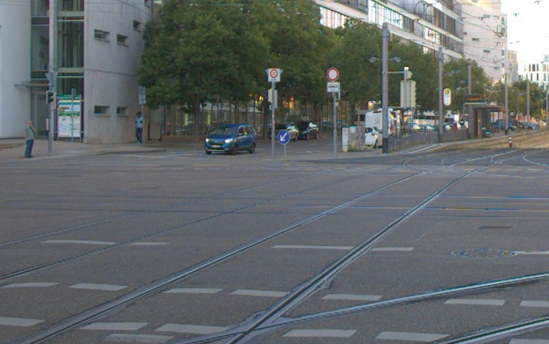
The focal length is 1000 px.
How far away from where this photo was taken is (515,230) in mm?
14932

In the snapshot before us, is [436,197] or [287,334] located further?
[436,197]

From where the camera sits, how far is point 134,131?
6691 cm

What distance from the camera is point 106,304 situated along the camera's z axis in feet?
30.3

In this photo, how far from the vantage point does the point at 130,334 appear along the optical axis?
7.81 m

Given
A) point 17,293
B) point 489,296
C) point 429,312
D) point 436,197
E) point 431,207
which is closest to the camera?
point 429,312

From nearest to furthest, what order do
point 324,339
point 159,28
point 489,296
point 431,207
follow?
point 324,339 < point 489,296 < point 431,207 < point 159,28

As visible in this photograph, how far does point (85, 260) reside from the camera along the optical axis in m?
12.5

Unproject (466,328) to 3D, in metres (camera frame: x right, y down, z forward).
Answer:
(1.49, 1.16, 7.69)

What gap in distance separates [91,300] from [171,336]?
193 centimetres

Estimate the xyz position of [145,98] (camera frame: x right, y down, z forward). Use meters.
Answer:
(-7.68, -4.22, 61.55)

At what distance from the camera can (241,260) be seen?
1215 centimetres

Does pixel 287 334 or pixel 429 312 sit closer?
pixel 287 334

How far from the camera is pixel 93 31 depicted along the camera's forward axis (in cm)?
6043

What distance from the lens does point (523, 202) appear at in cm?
2061

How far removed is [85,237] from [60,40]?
4779cm

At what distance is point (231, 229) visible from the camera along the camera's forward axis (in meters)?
15.7

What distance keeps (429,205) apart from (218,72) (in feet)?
145

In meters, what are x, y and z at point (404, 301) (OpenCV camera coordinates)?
(1.17, 1.11, 9.01)

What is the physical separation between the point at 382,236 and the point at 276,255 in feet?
8.12

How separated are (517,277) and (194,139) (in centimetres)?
6745

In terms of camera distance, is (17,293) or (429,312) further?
(17,293)

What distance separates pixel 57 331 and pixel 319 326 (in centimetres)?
200
